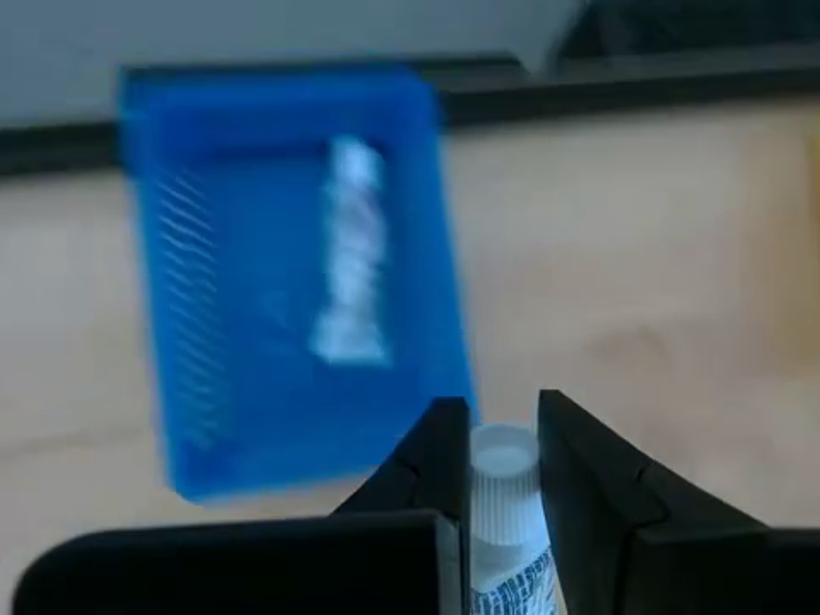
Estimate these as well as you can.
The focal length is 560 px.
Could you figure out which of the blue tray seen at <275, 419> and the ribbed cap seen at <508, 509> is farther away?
The blue tray

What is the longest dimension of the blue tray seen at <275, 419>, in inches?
Around 6.3 in

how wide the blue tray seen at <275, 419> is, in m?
Around 0.113 m

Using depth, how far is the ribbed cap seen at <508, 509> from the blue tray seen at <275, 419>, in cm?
Around 18.2 cm

